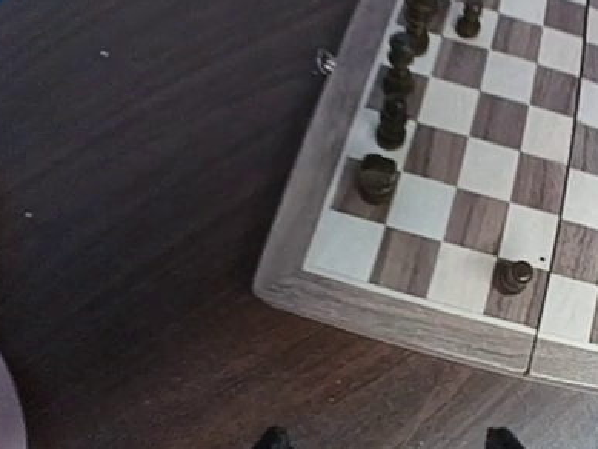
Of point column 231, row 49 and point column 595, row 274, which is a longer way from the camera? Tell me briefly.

That's point column 231, row 49.

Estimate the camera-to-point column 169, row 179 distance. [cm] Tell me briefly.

30.7 centimeters, roughly.

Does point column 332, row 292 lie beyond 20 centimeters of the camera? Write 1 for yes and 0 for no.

1

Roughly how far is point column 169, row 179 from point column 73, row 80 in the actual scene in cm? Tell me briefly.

About 11.5 centimeters, straight-line.

